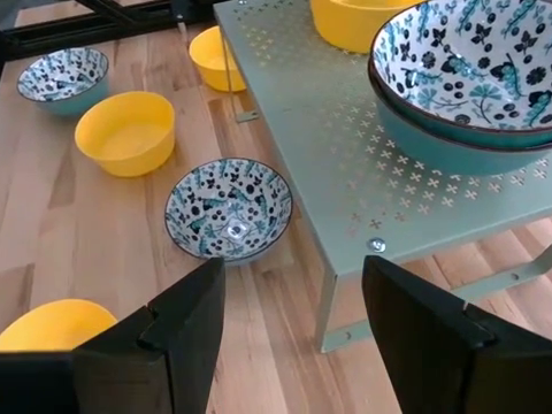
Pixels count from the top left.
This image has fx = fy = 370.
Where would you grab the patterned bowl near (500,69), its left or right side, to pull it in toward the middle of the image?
left
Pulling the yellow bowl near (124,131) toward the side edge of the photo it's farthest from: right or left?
right
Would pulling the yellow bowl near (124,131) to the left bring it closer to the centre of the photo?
no
